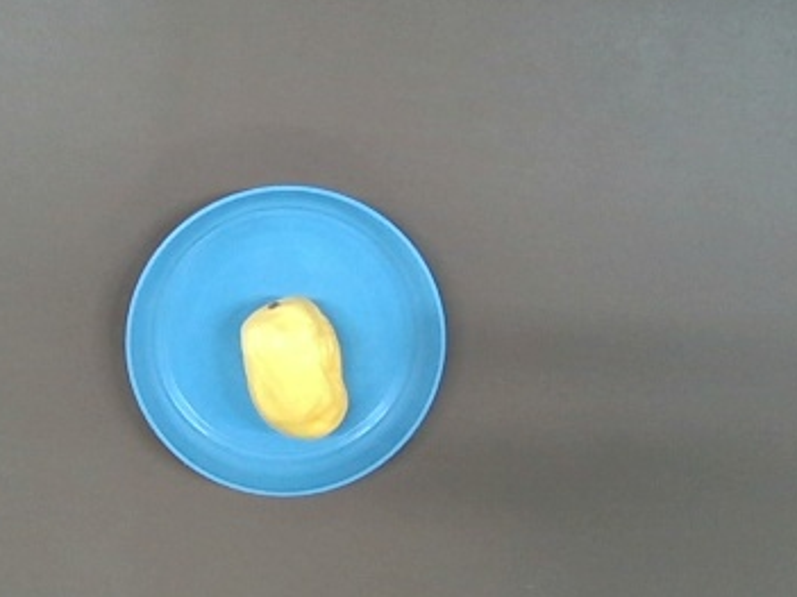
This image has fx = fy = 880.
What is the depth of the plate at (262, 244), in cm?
54.5
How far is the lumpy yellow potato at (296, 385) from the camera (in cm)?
53.4
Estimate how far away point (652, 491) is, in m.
0.588
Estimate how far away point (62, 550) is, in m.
0.588
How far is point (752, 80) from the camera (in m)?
0.540
